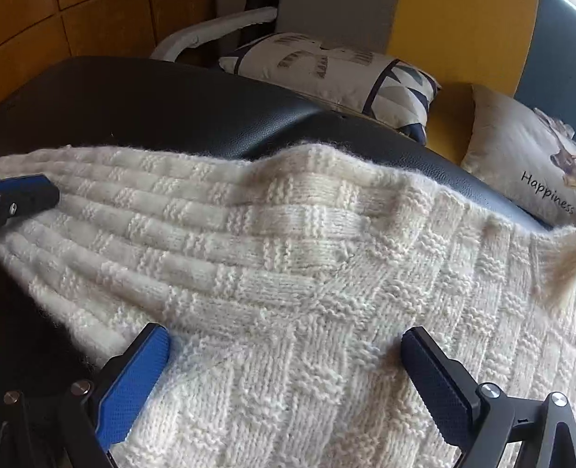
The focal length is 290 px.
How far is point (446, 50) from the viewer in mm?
559

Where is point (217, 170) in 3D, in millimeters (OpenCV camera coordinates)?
(-38, -35, 152)

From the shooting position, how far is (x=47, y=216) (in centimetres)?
13.2

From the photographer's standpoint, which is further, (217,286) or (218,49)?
(218,49)

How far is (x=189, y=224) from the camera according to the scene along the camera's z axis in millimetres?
131

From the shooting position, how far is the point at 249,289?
112 millimetres

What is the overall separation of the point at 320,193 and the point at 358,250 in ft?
0.11

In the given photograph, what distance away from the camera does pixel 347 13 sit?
633 mm

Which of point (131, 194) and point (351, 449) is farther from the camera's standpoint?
point (131, 194)

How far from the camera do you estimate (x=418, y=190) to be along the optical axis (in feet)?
0.46

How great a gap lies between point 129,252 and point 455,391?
0.14 meters

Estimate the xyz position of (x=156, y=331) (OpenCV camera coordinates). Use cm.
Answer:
(-4.9, 3.6, 9.5)

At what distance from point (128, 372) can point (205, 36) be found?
72.7cm

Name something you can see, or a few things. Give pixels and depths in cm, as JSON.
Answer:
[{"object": "cream knit sweater", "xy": [289, 286], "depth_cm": 11.4}, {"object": "black padded table", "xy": [149, 109], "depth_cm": 23.9}]

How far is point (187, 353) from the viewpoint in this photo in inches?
3.94

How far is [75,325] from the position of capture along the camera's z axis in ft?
0.31

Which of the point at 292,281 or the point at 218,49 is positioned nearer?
the point at 292,281

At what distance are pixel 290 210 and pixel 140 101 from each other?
0.772 ft
